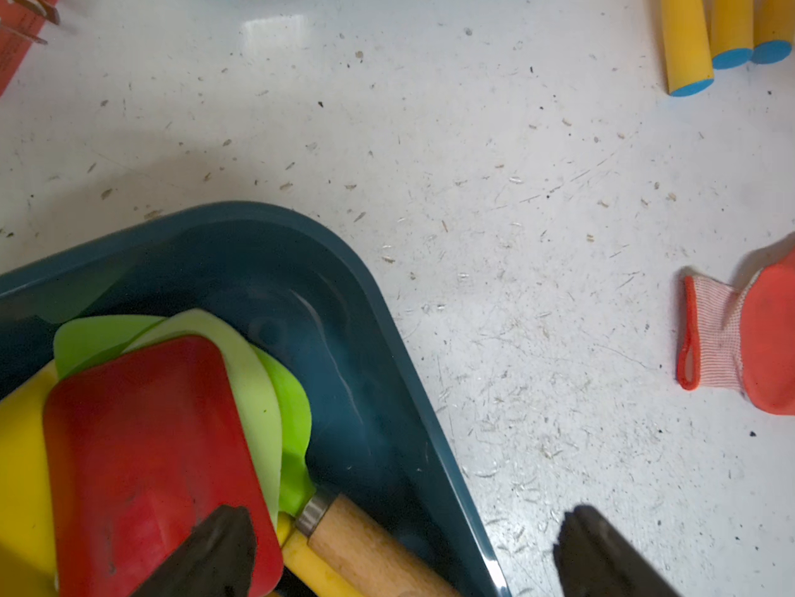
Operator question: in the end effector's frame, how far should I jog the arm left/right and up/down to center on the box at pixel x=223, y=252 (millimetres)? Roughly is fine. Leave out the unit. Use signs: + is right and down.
[-75, -21]
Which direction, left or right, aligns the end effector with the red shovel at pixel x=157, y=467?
left
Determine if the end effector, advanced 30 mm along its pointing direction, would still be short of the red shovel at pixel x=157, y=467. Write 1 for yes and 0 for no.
1
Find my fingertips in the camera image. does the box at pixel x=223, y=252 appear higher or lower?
higher
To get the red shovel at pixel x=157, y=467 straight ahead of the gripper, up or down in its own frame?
down
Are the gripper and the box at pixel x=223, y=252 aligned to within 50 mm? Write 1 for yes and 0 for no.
0
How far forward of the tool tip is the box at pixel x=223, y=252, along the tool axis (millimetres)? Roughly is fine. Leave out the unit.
99
